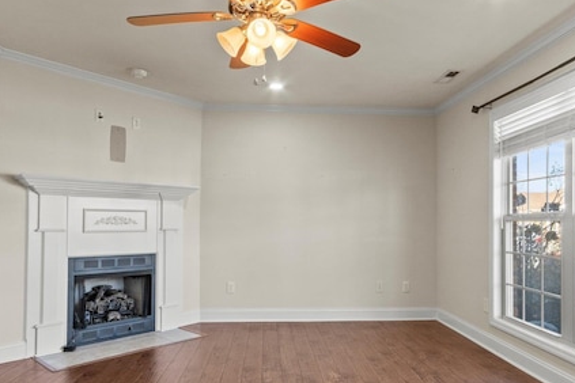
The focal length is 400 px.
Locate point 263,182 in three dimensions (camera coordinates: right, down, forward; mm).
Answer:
(-308, -102, 4804)

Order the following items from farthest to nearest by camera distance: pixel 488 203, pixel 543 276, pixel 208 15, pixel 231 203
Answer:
pixel 231 203
pixel 488 203
pixel 543 276
pixel 208 15

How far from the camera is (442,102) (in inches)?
189

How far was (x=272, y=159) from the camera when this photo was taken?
4835 mm

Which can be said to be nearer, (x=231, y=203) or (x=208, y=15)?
(x=208, y=15)

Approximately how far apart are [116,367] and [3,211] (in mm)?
1615

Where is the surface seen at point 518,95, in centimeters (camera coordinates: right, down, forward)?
(191, -79, 345)

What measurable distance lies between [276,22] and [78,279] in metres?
3.06

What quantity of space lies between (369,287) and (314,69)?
2.64m

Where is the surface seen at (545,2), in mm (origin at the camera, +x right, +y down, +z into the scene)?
(1621, -1192, 2653)

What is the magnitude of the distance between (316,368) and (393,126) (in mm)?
3093

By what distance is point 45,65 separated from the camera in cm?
350

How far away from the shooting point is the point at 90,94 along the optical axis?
3.80 meters

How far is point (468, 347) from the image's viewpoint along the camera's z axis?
383cm

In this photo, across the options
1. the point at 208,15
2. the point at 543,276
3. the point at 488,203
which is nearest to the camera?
the point at 208,15

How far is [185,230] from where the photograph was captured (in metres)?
4.49

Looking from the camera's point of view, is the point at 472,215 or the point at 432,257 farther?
the point at 432,257

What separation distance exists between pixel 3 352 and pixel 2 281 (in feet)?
1.92

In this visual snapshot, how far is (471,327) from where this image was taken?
4.07 m

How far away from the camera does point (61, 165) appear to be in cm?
356

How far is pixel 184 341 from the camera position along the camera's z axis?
381 centimetres

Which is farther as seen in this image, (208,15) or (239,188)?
(239,188)

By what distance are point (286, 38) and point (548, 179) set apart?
243cm
